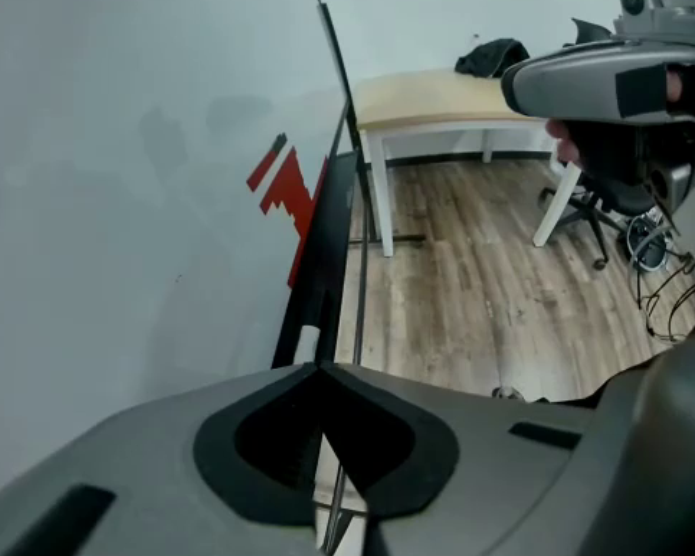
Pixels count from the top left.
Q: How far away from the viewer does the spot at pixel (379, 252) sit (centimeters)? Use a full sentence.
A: The depth of the spot at pixel (379, 252) is 128 centimeters.
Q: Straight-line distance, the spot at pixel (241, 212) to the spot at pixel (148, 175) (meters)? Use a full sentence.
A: The spot at pixel (148, 175) lies at a distance from the spot at pixel (241, 212) of about 0.07 meters.
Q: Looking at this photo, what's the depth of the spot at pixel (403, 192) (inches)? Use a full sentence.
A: The distance between the lens and the spot at pixel (403, 192) is 61 inches.
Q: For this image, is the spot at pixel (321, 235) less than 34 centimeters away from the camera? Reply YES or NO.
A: YES.
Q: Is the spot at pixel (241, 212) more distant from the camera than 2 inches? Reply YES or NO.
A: YES.
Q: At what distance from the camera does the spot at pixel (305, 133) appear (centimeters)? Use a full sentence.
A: Relative to the camera, the spot at pixel (305, 133) sits at a depth of 24 centimeters.
